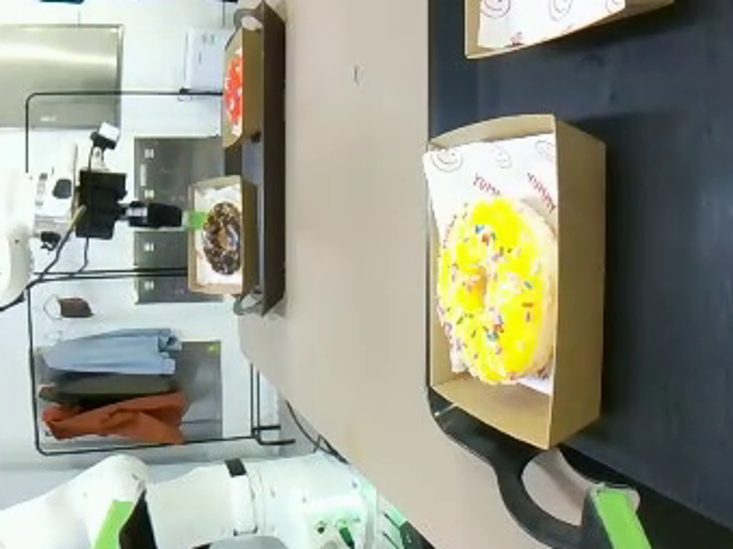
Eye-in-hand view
Point (595,126) and point (16,385): which is further from the camera? point (16,385)
nearer the camera? point (336,526) or point (22,16) point (336,526)
Point (31,48): less than 20ft from camera? Write 1 for yes and 0 for no. 1
Need depth of point (212,87) from the camera. (Unit: feet) 14.0ft
how far away is point (22,16) from point (31,48)
(Unit: feet) 0.6ft
From the camera, how far is point (115,314) in feet? 13.6ft
